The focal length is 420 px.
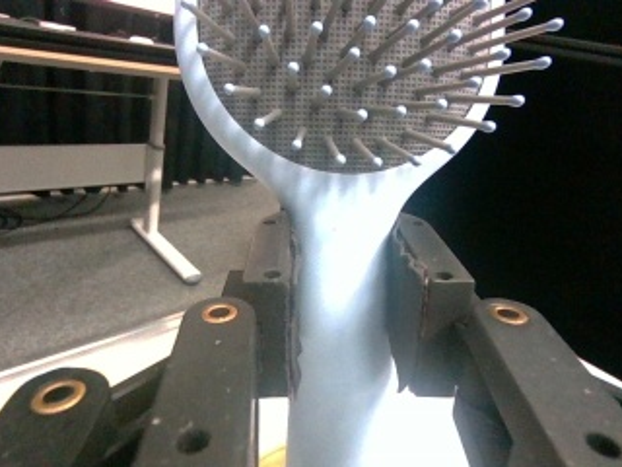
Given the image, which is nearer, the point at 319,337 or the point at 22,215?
the point at 319,337

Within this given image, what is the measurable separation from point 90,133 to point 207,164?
761 millimetres

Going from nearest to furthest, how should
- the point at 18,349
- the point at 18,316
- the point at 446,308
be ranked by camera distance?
the point at 446,308 < the point at 18,349 < the point at 18,316

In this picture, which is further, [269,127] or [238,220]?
[238,220]

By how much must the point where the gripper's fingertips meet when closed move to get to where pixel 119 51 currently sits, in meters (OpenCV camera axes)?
(-0.417, -0.397, 0.774)

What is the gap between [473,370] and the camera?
67 mm

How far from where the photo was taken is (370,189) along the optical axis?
0.279 feet

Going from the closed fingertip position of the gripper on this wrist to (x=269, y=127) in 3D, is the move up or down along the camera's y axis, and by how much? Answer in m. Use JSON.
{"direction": "up", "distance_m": 0.028}

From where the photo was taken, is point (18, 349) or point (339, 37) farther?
point (18, 349)

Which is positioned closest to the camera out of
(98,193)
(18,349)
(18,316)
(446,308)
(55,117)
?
(446,308)

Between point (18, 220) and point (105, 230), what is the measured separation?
33.5 centimetres

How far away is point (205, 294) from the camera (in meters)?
1.509

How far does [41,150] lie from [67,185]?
0.149 m

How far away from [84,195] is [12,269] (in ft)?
2.171

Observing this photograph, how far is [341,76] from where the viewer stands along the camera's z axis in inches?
3.18

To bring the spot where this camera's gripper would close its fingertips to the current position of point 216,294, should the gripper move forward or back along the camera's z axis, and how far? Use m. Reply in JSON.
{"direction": "forward", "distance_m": 1.410}

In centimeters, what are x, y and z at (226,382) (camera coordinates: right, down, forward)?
(-1.1, 1.9, 5.5)

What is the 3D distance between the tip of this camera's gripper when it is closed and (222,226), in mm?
1956

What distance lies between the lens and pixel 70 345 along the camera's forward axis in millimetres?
1167

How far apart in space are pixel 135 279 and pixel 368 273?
1.566 meters

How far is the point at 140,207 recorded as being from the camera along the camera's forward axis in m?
2.034

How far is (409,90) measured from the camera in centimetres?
8.3

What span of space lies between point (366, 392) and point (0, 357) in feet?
4.330

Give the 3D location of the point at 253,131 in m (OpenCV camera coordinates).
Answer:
(-0.011, -0.020, 0.083)

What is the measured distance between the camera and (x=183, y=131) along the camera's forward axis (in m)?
2.148

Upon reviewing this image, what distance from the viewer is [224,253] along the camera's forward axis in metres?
1.801

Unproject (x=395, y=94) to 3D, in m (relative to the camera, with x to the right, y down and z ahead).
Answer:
(0.016, -0.027, 0.083)
